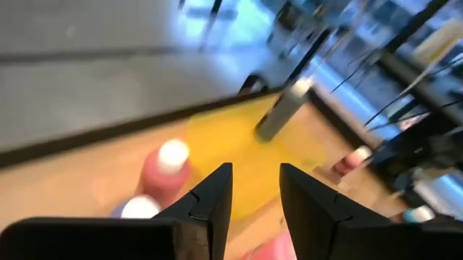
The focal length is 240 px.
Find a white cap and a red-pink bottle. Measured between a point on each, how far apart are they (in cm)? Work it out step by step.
White cap: at (174, 151), depth ≈ 23.4 cm
Red-pink bottle: at (166, 170), depth ≈ 23.6 cm
Difference across the image ≈ 2.2 cm
Depth difference = 23.6 - 23.4 = 0.2 cm
Straight-line distance = √(difference across the image² + depth difference²) = √(2.2² + 0.2²) = 2.2 cm
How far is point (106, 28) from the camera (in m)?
1.906
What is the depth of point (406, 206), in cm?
62.4
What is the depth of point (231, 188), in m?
0.090
